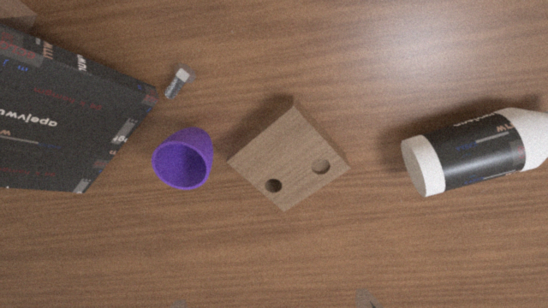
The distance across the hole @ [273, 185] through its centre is 1.7 cm.
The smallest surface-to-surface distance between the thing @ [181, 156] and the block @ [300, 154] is 1.2 cm.
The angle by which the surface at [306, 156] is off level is 0°.
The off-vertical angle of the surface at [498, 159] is 77°.
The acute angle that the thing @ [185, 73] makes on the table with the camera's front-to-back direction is 39°.
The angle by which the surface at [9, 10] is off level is 90°.
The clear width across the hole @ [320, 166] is 1.8 cm.
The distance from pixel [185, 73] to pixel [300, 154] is 12.1 cm.
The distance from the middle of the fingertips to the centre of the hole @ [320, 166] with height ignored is 4.5 cm.
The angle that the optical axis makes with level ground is 59°.
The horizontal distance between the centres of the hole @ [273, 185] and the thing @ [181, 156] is 8.6 cm.
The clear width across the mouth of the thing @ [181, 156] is 4.5 cm.
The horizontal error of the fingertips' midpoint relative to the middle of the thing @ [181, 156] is 8.5 cm.
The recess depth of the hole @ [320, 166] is 0.6 cm.
